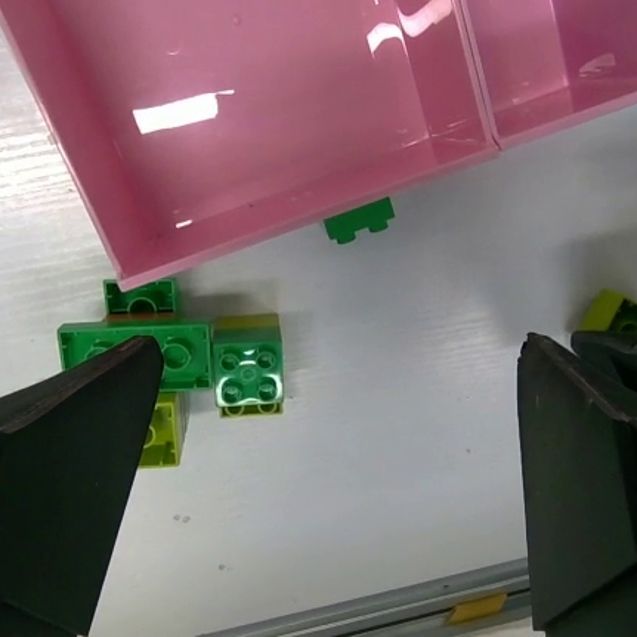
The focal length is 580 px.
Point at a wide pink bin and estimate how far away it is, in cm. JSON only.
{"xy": [240, 83], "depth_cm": 26.4}
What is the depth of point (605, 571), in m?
0.082
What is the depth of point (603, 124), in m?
0.296
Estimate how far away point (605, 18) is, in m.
0.242
